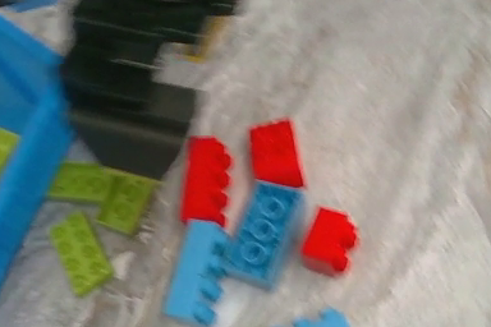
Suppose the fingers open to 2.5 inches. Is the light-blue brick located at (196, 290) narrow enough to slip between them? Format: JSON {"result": true}
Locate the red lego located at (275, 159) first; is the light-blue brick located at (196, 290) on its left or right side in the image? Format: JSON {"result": "left"}
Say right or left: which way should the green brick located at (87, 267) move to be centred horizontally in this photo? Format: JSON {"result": "right"}
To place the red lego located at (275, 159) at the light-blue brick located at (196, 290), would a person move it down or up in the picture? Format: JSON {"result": "down"}
